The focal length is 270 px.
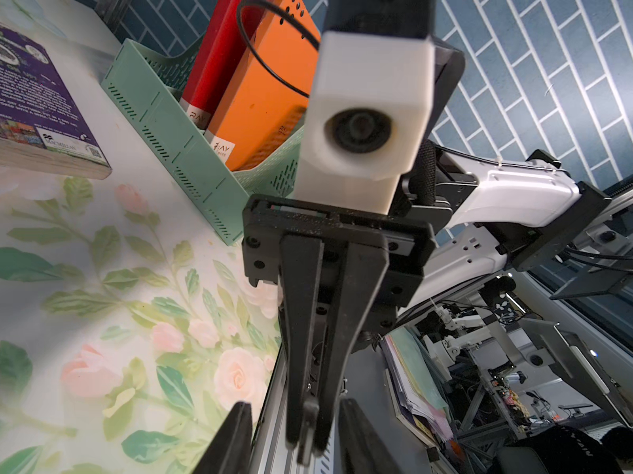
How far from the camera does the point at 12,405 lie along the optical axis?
156 mm

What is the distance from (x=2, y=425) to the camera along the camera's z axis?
0.484ft

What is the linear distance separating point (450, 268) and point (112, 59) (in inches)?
26.71

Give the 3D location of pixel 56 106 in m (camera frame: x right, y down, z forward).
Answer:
(-0.301, -0.141, 0.292)

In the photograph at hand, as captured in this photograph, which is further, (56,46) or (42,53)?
(56,46)

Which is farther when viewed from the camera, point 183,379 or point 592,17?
point 592,17

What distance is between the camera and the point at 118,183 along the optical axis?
334 millimetres

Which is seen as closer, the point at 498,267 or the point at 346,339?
the point at 346,339

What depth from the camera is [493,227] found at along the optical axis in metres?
0.392

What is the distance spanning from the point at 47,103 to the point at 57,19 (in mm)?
263

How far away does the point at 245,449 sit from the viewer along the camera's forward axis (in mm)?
75

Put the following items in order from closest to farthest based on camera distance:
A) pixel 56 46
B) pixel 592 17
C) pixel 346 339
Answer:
pixel 346 339 → pixel 56 46 → pixel 592 17

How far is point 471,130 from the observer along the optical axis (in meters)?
0.620

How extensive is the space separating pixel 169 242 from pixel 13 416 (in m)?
0.224

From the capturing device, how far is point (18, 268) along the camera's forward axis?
20.0cm

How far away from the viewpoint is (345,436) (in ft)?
0.259

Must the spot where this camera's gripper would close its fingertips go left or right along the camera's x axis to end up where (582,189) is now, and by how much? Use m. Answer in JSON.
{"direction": "right", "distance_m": 0.302}

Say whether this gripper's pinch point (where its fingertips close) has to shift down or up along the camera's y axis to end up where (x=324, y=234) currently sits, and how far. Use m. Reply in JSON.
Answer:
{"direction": "up", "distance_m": 0.057}

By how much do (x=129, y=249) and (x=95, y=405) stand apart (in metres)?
0.158

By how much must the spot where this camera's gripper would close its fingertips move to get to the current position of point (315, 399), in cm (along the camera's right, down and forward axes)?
(0.7, 0.6, 1.4)

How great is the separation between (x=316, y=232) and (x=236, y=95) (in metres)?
0.367

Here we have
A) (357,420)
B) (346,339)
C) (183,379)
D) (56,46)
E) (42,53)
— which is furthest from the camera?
(56,46)

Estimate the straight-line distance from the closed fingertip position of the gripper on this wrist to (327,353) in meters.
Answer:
0.023

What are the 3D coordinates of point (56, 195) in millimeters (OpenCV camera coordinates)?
(-272, -41, 259)

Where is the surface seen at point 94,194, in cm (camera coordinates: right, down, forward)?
(-26.3, -4.7, 29.6)

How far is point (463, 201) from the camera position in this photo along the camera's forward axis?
0.853 ft

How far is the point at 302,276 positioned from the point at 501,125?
2.218ft
